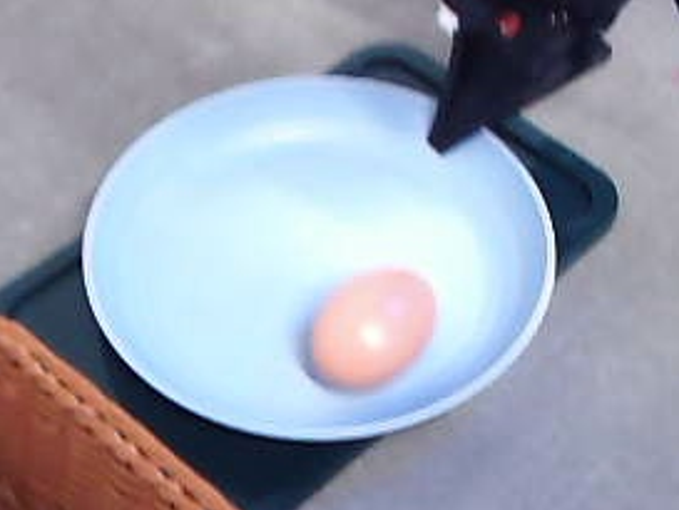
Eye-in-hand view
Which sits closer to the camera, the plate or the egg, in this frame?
The egg
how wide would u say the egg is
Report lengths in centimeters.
5.1 cm
